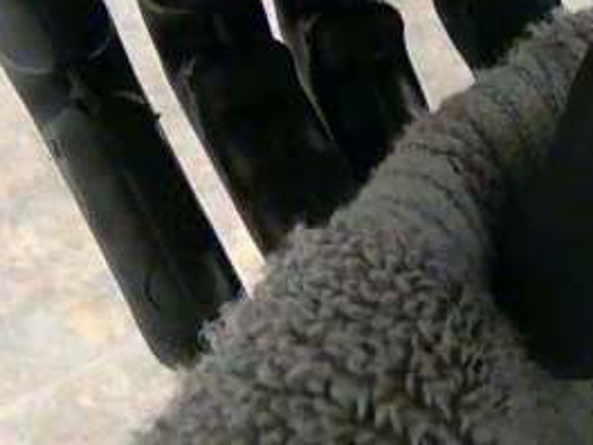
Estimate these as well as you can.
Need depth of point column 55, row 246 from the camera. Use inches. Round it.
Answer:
Somewhere near 28 in.
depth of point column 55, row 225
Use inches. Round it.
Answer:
It's about 28 in away.
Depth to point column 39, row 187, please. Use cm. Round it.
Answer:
It's roughly 70 cm from the lens.
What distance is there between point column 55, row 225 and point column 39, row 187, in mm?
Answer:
The distance is about 30 mm.
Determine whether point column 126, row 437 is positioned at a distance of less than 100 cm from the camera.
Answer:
yes
